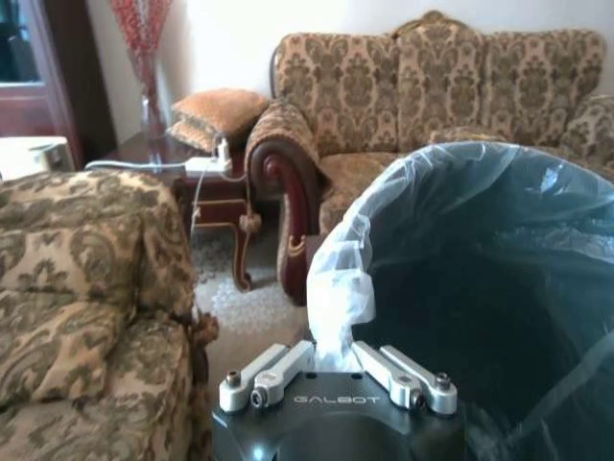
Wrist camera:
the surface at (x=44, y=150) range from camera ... 152.6cm
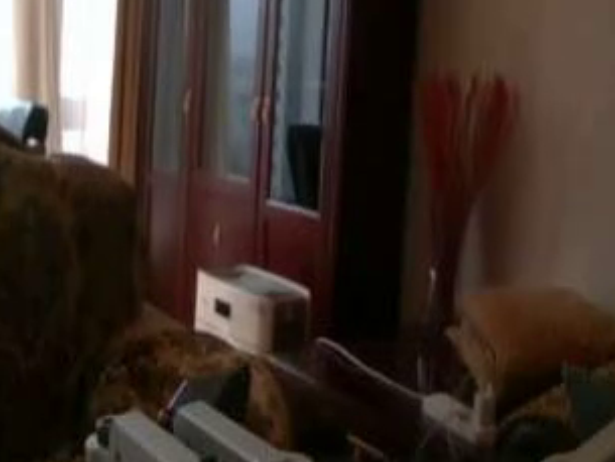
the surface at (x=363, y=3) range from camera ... 249.6cm
